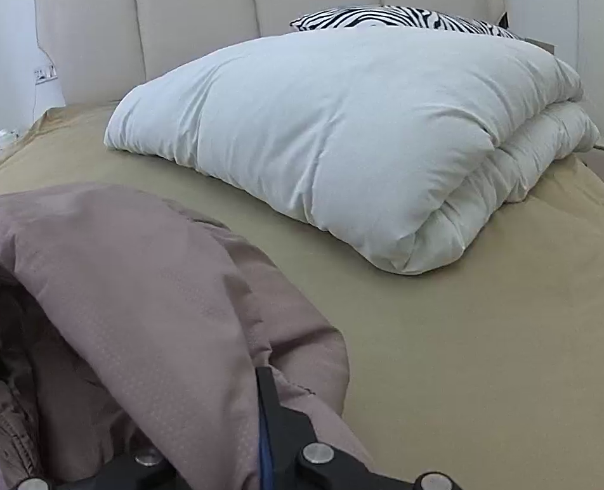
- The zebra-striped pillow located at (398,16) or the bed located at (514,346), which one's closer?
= bed
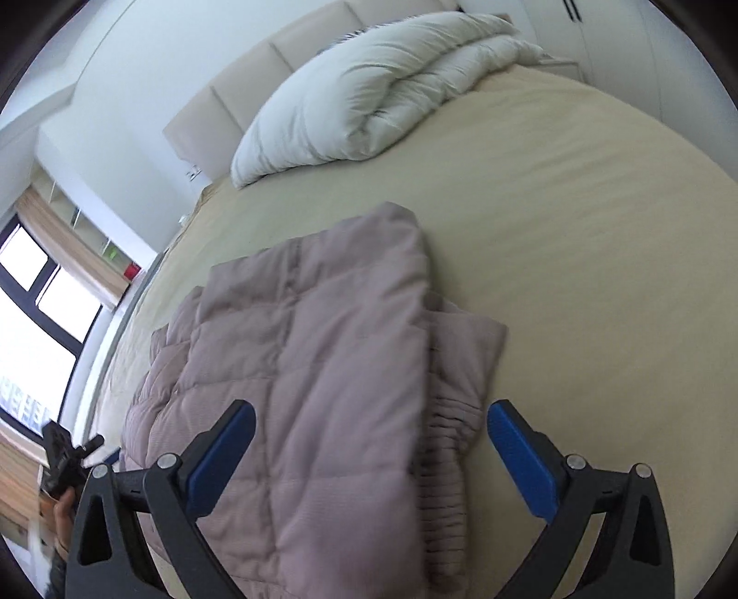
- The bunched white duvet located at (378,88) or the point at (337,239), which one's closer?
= point at (337,239)
